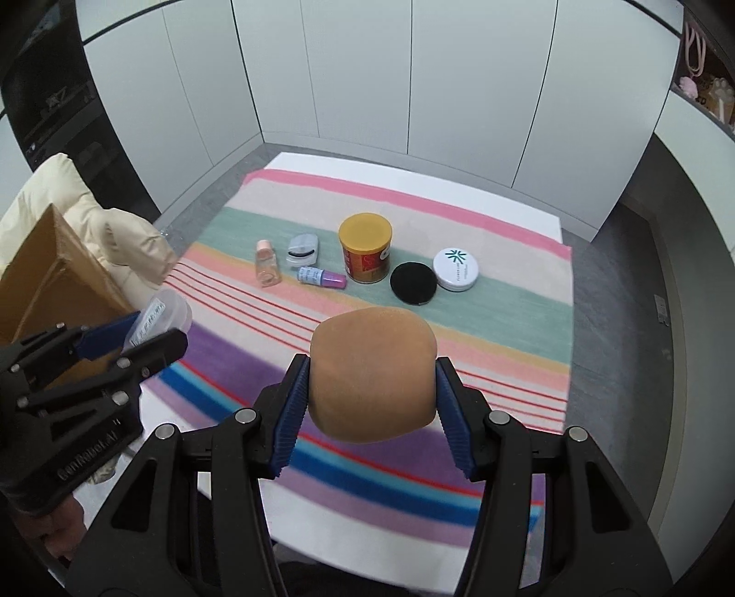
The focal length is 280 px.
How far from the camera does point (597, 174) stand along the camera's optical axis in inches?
28.56

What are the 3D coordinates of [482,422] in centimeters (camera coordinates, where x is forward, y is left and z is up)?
(7.4, -3.4, -4.0)

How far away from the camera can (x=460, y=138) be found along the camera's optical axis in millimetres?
954

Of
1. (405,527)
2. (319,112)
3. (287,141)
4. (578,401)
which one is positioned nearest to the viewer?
(405,527)

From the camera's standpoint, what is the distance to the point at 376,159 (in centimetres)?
123.5

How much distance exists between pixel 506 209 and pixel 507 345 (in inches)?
9.14

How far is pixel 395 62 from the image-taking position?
2.609ft

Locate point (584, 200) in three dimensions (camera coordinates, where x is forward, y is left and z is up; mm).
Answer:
(843, -857, 355)

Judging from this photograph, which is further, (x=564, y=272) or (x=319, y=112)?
(x=319, y=112)

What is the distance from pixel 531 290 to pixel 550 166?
84.0cm

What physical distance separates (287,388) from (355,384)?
0.028 meters

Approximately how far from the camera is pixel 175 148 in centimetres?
95.4

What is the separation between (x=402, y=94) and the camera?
0.904 m

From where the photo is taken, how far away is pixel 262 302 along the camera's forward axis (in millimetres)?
325

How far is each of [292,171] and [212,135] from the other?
1071 millimetres

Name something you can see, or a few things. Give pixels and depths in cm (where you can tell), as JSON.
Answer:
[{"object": "clear oval plastic case", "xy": [161, 317]}, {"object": "tan makeup sponge", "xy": [372, 374], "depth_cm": 10.8}]

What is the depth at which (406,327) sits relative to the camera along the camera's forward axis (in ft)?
0.396

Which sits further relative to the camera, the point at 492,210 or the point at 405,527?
the point at 492,210
